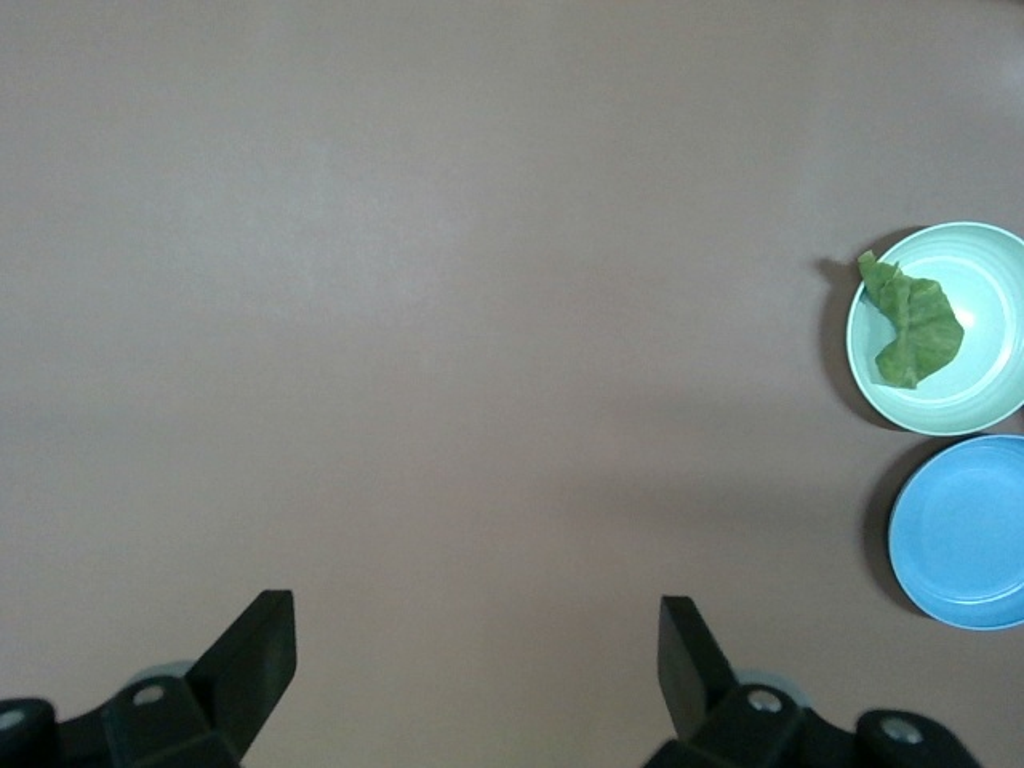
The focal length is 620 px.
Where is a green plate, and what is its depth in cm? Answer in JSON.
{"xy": [988, 394], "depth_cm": 59.0}
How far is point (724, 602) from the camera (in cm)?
63.2
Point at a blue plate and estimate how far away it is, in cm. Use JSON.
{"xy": [960, 536], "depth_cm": 61.5}
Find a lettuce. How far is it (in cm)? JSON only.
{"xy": [911, 319], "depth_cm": 57.6}
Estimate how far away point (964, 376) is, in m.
0.59
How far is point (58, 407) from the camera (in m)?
0.61
